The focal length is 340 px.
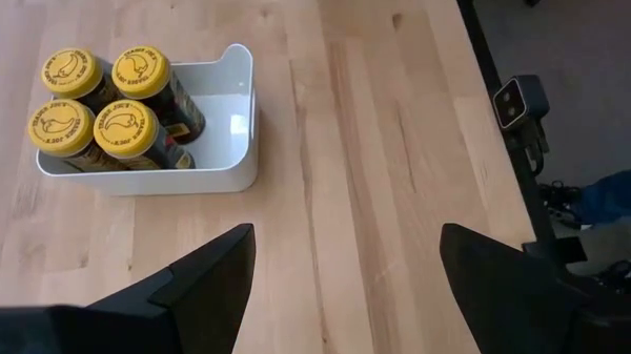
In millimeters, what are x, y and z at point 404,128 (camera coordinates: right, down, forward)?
(103, -56, 395)

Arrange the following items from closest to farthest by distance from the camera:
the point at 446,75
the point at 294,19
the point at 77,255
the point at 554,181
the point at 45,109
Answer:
the point at 45,109, the point at 77,255, the point at 446,75, the point at 294,19, the point at 554,181

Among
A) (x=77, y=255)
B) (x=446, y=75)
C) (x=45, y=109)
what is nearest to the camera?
(x=45, y=109)

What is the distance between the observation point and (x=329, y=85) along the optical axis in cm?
41.9

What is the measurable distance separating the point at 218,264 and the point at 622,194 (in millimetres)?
1241

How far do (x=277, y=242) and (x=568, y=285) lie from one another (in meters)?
0.305

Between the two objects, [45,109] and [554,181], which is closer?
[45,109]

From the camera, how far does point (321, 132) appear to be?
0.397 meters

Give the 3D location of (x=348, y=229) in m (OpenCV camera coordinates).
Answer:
(0.035, 0.055, 0.356)

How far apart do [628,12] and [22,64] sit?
2093 mm

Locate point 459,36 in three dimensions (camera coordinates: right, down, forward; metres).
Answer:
(0.185, -0.182, 0.440)

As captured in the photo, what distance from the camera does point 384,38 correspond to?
1.452 ft

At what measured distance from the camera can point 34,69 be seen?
441mm

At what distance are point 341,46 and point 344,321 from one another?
32.8 centimetres

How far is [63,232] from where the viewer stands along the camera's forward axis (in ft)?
1.191

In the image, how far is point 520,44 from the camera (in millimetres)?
1428

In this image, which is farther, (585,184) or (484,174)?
(585,184)

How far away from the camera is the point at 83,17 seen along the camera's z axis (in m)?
0.470

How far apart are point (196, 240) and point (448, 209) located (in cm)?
26.9

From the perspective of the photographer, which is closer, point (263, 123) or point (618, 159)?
point (263, 123)

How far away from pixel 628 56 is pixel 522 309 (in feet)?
6.197

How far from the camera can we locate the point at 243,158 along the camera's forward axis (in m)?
0.301

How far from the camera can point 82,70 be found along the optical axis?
29.9 centimetres
